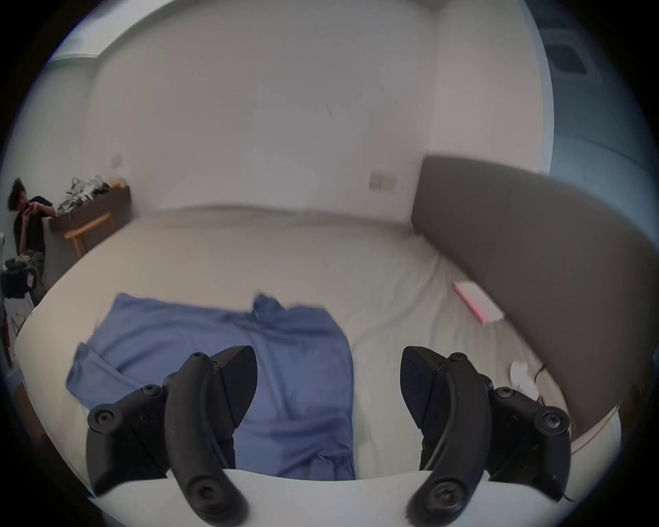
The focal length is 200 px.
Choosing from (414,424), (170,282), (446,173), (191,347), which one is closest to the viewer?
(414,424)

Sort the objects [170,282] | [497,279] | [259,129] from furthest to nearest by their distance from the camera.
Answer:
[259,129] > [497,279] > [170,282]

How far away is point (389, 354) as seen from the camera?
1.280 feet

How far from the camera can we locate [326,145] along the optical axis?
104.7 cm

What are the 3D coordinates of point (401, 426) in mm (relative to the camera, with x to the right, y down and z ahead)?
(126, 287, 248)

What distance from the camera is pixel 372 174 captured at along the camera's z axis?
3.779 feet

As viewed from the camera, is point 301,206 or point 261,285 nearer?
point 261,285

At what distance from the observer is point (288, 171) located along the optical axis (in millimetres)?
1107

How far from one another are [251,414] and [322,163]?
122.5cm

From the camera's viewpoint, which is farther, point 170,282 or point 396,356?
point 170,282

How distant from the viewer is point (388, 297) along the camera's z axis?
22.21 inches

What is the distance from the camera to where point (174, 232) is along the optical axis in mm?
790

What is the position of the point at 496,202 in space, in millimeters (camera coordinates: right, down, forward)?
(647, -236, 547)

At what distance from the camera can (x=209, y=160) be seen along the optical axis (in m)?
1.00

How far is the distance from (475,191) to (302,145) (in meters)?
0.97

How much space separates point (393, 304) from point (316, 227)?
60.3cm

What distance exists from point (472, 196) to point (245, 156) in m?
1.27

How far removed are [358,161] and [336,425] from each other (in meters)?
1.26

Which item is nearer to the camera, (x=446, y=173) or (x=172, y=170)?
(x=446, y=173)

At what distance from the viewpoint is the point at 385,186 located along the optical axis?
1191mm

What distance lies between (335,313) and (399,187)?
105.7 centimetres

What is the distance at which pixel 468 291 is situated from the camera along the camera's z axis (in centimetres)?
62.4

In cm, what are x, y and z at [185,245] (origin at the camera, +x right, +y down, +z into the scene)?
(-62.0, -7.9, 68.9)
